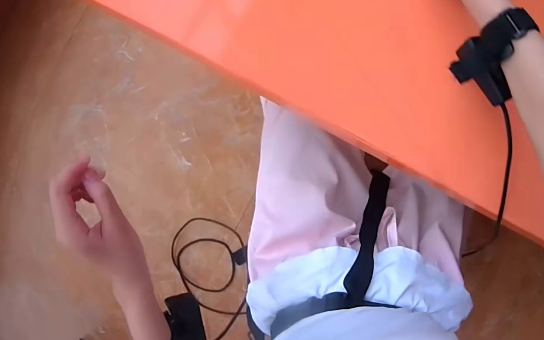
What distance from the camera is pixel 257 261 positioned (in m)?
0.52

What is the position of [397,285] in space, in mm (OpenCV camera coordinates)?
(143, 140, 392)

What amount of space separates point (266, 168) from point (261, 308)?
21.2 cm

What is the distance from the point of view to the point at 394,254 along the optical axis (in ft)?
1.36

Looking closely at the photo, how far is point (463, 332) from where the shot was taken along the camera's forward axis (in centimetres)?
85.3

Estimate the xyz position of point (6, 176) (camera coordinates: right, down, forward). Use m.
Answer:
(-0.796, 0.050, 0.867)

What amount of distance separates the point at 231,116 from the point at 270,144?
258 mm

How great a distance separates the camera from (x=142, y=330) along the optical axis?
11.67 inches

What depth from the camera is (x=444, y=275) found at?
1.402 ft

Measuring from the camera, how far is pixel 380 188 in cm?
55.5

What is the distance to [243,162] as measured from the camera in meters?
0.79

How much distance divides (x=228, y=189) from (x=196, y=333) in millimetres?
471

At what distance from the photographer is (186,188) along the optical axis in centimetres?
79.3

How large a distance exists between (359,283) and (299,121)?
9.53 inches

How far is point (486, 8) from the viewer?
24.0 cm

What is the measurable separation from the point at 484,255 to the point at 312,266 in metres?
0.60

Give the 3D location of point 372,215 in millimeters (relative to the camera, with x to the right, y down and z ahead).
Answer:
(139, 66, 490)
